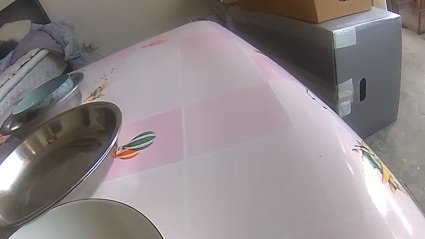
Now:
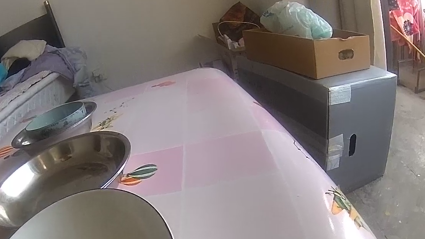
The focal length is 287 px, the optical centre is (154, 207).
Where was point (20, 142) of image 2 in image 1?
[9, 128]
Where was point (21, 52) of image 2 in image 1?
[7, 36]
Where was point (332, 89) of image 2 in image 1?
[335, 32]
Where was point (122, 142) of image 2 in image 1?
[113, 111]
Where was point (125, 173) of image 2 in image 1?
[121, 146]
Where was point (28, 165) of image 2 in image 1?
[16, 153]
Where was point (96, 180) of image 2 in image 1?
[89, 158]
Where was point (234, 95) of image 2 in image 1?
[231, 45]
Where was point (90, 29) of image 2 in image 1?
[73, 1]
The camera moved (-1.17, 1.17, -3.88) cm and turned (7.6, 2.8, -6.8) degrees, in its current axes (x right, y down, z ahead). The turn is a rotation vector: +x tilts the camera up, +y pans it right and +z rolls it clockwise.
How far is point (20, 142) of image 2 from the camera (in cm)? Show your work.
Same point in image 1: (9, 128)
Lens distortion: too large to triangulate
Estimated depth: about 47.0 cm
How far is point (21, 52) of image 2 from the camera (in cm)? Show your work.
Same point in image 1: (7, 36)
Lens distortion: too large to triangulate
Estimated depth: about 160.6 cm
